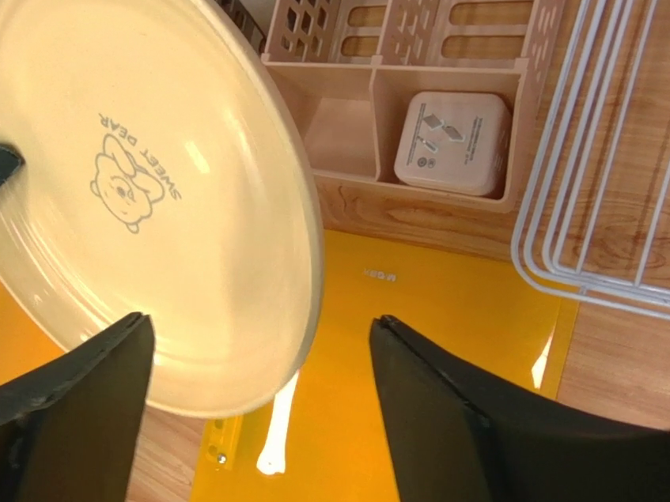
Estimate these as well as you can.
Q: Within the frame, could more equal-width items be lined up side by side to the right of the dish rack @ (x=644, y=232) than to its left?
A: No
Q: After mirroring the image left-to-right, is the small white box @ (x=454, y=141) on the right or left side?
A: Left
